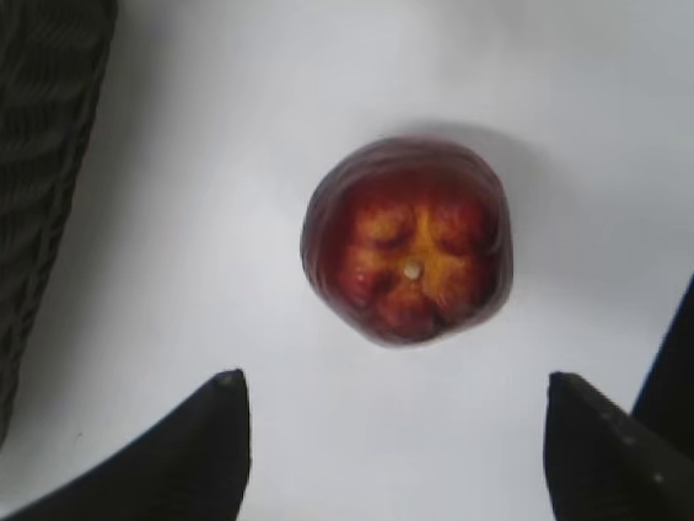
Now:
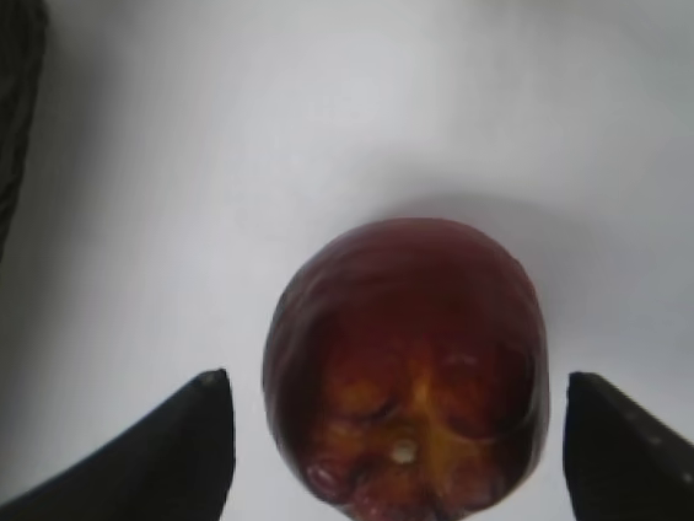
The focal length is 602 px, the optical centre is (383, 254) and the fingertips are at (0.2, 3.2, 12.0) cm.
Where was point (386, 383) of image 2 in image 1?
[399, 220]
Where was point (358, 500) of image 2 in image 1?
[379, 307]
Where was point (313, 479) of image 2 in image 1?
[349, 291]
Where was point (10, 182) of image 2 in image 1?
[85, 123]
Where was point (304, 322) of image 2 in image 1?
[337, 194]
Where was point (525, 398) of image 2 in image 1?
[492, 233]
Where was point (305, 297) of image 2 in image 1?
[336, 181]
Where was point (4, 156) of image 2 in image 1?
[85, 99]
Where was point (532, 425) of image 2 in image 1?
[499, 257]
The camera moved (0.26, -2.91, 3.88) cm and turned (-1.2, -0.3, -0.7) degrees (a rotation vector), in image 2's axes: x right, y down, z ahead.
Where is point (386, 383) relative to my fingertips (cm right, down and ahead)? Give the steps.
Match in image 1: (399, 220)
Lens distortion: small
Without the rotation = (399, 220) rotated by (1.2, 0.3, 0.7) degrees = (403, 208)
Shift in y = 208 − 383 = -175 px
Pixels from centre = 208 − 254 = -46 px
Depth = (focal length × move down − pixels from centre × move ahead) / shift = (602 × (-2.91) − (-46) × 3.88) / (-175) = (-1751.82 − (-178.48)) / (-175) = -1573.34 / (-175) = 9.0 cm
Right of the camera = (x − centre x) × depth / focal length = (386 − 383) × 9.0 / 602 = 0.0 cm
Down from the camera = (y − centre y) × depth / focal length = (383 − 254) × 9.0 / 602 = 1.9 cm
From the fingertips = (right, down, depth) − fingertips = (0.0, 1.9, 9.0) − (0.2, 3.2, 12.0) = (-0.2, -1.3, -3.0) cm
Is that point where the fingertips would close? no
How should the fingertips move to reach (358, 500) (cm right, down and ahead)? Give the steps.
Match in image 1: (379, 307)
Lens distortion: small
Without the rotation = (379, 307) rotated by (1.2, 0.3, 0.7) degrees = (382, 294)
Shift in y = 294 − 500 = -206 px
Pixels from centre = 294 − 254 = 40 px
Depth = (focal length × move down − pixels from centre × move ahead) / shift = (602 × (-2.91) − 40 × 3.88) / (-206) = (-1751.82 − 155.2) / (-206) = -1907.02 / (-206) = 9.3 cm
Right of the camera = (x − centre x) × depth / focal length = (358 − 383) × 9.3 / 602 = -0.4 cm
Down from the camera = (y − centre y) × depth / focal length = (500 − 254) × 9.3 / 602 = 3.8 cm
From the fingertips = (right, down, depth) − fingertips = (-0.4, 3.8, 9.3) − (0.2, 3.2, 12.0) = (-0.6, 0.6, -2.7) cm
Is that point where the fingertips would close? maybe
